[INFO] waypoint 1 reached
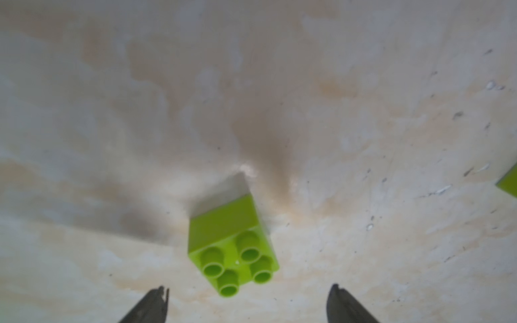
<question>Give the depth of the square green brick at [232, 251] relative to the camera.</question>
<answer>I'd estimate 9.1 centimeters.</answer>
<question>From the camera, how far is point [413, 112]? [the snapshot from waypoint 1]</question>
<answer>9.7 centimeters or so.</answer>
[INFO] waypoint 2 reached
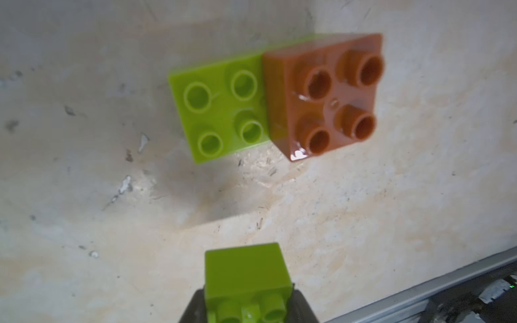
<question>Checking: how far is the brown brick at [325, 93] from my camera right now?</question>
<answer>Somewhere near 6.8 centimeters.</answer>
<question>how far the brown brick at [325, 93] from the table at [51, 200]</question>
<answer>11.4 centimeters or so.</answer>
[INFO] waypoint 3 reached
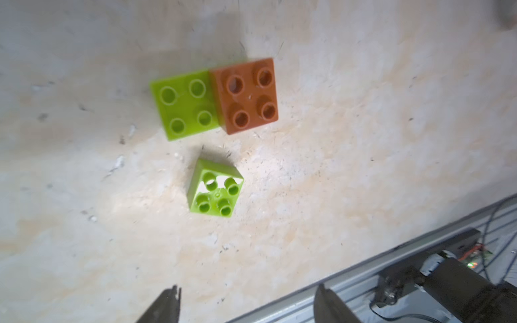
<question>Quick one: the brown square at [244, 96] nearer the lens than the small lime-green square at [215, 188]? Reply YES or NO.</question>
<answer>YES</answer>
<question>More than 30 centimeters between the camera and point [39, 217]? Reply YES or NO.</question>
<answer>NO</answer>
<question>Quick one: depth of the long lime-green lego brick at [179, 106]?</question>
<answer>Maybe 12.3 centimeters.</answer>
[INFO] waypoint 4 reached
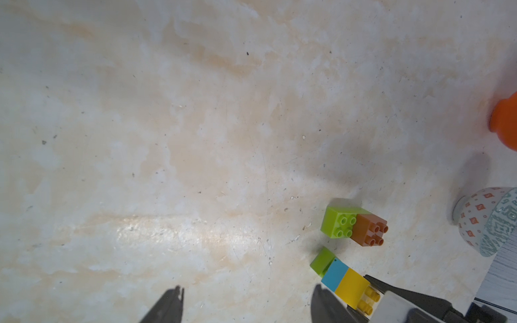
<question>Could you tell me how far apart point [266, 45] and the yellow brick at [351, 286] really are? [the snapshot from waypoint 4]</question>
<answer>I get 24.1 centimeters.</answer>
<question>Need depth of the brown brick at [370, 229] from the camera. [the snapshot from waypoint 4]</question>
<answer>The brown brick at [370, 229] sits about 27.2 centimeters away.</answer>
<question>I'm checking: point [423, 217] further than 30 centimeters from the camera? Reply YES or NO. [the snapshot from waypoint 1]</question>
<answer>NO</answer>
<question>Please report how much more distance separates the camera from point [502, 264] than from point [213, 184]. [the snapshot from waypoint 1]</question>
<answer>10.0 centimeters, approximately.</answer>
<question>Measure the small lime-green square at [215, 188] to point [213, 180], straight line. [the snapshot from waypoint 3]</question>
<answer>Roughly 0.5 centimeters in a straight line.</answer>
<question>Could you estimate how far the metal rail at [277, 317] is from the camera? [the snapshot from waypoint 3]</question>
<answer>That's 26.5 centimeters.</answer>
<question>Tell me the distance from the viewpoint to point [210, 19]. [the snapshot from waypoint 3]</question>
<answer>Looks like 13.0 centimeters.</answer>
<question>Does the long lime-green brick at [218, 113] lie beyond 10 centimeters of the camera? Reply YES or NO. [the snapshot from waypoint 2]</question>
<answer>NO</answer>
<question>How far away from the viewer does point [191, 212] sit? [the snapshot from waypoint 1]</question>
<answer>Close to 9.7 centimeters.</answer>
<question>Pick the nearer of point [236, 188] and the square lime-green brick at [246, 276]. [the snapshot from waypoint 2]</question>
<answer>The nearer one is the square lime-green brick at [246, 276].</answer>
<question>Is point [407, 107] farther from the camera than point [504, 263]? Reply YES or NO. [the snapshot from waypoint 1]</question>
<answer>NO</answer>
